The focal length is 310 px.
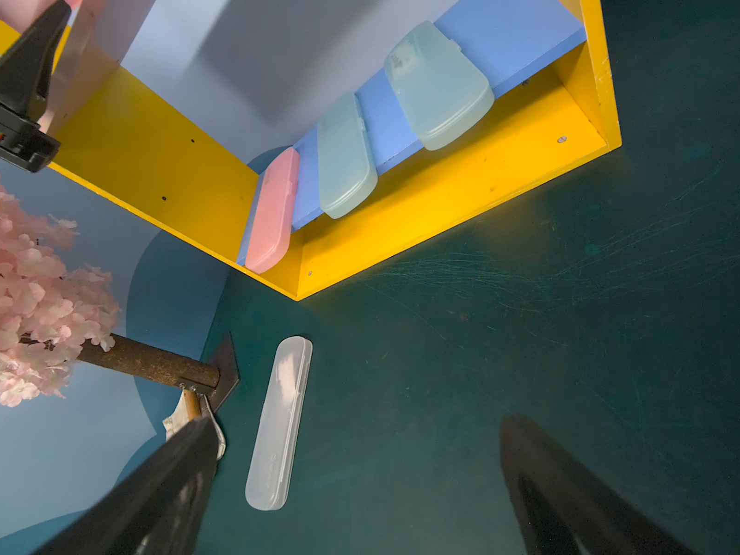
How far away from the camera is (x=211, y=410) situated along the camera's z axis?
60.8 cm

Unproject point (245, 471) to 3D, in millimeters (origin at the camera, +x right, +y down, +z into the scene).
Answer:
(-196, 281, 489)

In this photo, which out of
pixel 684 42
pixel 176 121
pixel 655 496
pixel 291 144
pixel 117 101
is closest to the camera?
pixel 655 496

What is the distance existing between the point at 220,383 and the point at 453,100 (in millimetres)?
631

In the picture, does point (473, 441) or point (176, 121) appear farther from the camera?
point (176, 121)

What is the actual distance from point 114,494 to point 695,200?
42.7 cm

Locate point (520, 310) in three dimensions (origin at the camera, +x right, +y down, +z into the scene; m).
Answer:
(0.159, 0.031, 0.343)

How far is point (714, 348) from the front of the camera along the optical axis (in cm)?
25.1

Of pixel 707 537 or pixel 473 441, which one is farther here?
pixel 473 441

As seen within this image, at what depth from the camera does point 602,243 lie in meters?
0.32

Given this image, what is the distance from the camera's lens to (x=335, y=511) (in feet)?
1.23

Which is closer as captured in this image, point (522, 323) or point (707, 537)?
point (707, 537)

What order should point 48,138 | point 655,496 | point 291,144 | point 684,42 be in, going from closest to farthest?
1. point 48,138
2. point 655,496
3. point 684,42
4. point 291,144

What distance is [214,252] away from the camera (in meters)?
0.47

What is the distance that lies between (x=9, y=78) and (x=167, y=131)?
1.006 ft

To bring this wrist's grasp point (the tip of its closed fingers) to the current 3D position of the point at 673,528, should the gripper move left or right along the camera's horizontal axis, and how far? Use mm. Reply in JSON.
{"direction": "right", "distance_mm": 206}

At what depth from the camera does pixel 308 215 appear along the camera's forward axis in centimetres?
41.0

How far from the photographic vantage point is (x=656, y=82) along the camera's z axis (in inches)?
13.93

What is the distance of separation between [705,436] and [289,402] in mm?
428

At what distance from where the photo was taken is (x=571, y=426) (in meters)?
0.28

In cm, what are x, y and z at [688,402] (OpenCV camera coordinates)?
(23.1, 8.4, 24.7)

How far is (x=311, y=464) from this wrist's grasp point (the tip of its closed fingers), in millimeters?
378

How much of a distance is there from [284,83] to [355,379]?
530mm

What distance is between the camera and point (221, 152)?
0.53 m

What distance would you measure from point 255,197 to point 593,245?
50.0 cm

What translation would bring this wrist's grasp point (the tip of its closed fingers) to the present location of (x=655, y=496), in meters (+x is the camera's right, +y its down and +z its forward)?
(0.204, 0.097, 0.142)

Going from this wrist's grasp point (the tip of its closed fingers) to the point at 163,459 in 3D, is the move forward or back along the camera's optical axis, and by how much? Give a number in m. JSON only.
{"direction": "back", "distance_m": 0.020}
